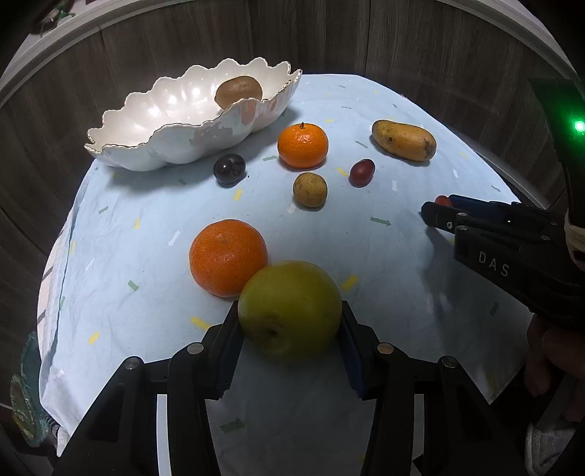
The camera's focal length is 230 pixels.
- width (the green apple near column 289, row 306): 4.4 cm.
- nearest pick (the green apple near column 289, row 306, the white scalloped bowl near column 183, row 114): The green apple.
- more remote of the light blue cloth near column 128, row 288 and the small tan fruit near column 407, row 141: The small tan fruit.
